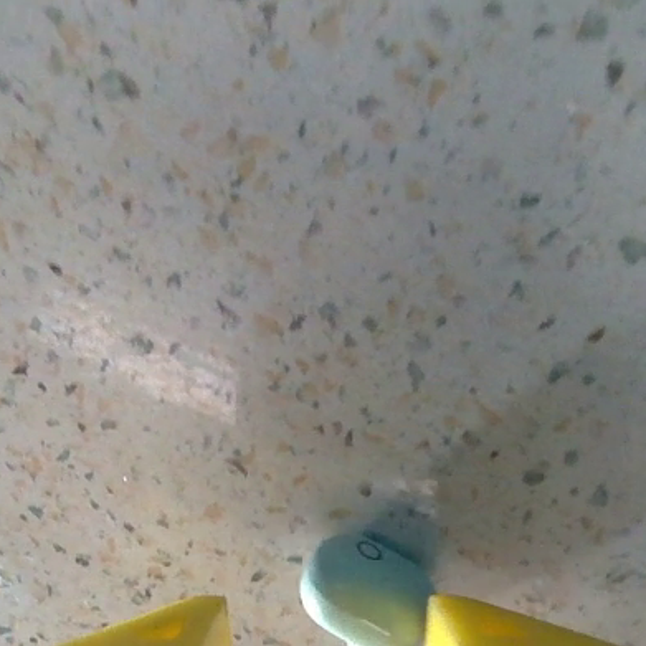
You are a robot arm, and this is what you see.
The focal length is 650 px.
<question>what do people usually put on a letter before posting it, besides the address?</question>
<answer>a postage stamp</answer>
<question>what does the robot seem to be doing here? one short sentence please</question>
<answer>it looks like it's about to pick up a small mint-coloured object from a speckled surface.</answer>
<question>Where along the depth axis is the mint earbud at <365, 598>, counting from the camera? Round it.</question>
<answer>Roughly 9 cm</answer>
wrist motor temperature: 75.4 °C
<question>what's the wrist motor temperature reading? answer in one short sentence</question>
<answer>the wrist motor temperature is 75.4 °c.</answer>
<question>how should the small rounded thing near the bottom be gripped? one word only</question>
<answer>gently</answer>
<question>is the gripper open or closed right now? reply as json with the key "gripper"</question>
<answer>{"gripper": "open"}</answer>
